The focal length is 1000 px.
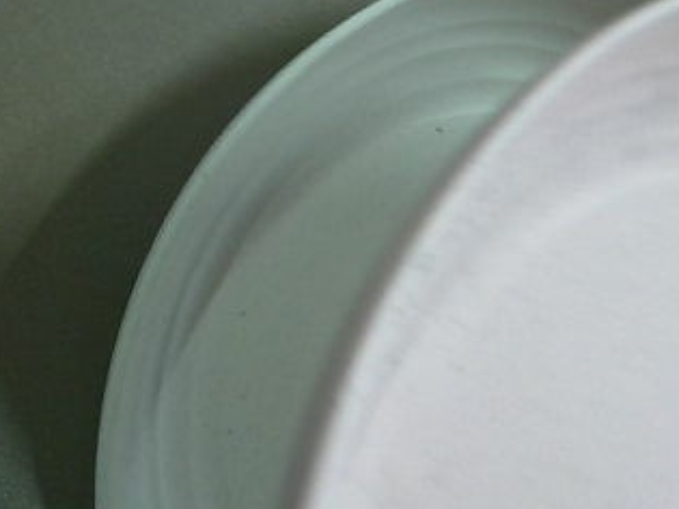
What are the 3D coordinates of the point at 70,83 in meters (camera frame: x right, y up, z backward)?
(-0.058, 0.037, -0.209)

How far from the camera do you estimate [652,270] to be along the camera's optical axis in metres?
0.22

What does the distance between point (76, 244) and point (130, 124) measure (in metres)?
0.03

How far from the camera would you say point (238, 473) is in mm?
243

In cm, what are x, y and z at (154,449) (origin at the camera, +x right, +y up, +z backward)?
(-4.2, -4.4, -22.9)

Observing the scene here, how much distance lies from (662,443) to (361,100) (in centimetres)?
9.7

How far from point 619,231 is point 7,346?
0.431 feet

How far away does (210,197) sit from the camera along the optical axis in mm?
221

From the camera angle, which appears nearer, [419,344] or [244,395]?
[419,344]

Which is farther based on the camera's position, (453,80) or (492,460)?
(453,80)

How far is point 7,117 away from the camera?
20.3cm

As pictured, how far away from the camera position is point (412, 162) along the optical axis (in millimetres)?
247

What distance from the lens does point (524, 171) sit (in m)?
0.20

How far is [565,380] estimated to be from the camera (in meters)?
0.21

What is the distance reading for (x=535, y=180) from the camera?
202 mm

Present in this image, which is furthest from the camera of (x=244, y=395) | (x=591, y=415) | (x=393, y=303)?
(x=244, y=395)

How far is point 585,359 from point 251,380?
76 millimetres

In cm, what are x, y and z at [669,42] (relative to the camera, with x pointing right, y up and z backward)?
(6.5, 4.2, -20.4)

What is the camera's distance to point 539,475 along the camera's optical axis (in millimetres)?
206

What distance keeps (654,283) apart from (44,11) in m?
0.14

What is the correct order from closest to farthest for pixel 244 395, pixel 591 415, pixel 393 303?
pixel 393 303 → pixel 591 415 → pixel 244 395

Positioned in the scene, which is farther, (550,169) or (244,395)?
(244,395)

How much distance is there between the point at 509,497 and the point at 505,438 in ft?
0.04
